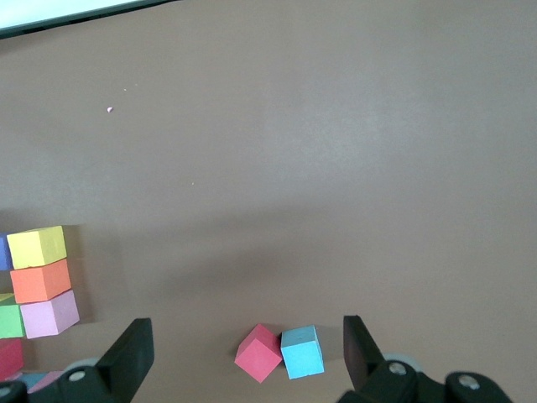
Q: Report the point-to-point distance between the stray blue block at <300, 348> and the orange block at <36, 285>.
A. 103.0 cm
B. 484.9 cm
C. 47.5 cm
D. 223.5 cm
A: C
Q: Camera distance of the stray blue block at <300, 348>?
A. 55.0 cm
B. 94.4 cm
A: A
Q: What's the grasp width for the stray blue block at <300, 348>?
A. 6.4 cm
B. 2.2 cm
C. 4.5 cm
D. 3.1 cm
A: A
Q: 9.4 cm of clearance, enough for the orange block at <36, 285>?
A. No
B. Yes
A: B
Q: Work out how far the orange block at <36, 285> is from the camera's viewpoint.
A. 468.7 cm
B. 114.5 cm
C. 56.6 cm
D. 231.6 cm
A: C
